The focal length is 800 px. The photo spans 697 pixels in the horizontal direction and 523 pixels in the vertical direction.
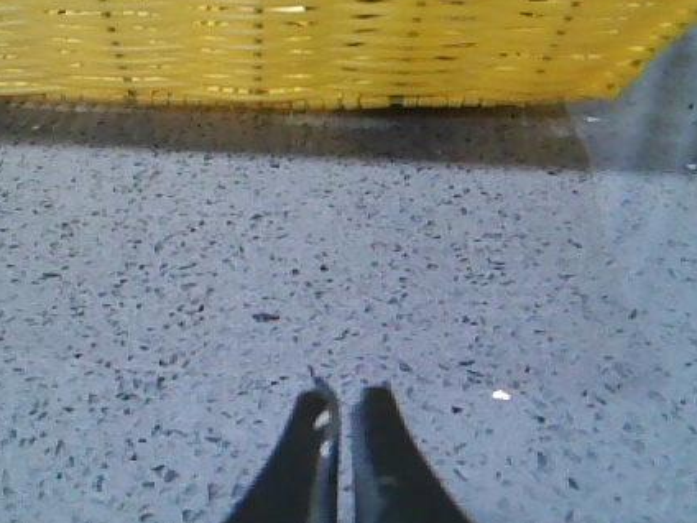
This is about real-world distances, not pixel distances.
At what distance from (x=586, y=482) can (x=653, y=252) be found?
8.1cm

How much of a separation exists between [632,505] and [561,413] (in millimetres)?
23

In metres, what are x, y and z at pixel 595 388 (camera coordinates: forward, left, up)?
(0.181, -0.055, -0.028)

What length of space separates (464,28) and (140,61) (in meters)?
0.093

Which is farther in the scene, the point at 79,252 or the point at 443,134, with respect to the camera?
the point at 443,134

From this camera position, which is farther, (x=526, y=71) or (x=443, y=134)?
(x=443, y=134)

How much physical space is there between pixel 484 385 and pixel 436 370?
0.43 inches

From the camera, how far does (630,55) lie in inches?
8.79

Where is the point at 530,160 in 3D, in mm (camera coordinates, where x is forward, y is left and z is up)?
(251, -57, 32)

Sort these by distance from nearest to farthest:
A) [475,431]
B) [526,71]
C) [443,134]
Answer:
[475,431]
[526,71]
[443,134]

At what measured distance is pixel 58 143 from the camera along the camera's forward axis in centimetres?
24.5

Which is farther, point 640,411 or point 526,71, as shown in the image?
point 526,71

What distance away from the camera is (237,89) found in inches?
9.51

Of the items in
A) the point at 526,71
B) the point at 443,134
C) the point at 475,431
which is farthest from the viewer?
the point at 443,134

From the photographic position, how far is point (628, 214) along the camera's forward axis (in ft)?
0.758

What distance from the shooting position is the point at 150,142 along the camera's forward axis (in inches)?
9.78

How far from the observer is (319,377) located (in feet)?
0.587

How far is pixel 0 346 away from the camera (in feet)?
0.593

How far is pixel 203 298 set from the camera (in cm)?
19.6

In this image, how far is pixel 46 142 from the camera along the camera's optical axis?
0.245 m

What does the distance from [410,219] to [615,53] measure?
2.87 inches

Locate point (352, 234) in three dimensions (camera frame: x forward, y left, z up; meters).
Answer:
(0.218, -0.001, 0.007)

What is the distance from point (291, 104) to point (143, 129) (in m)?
0.049
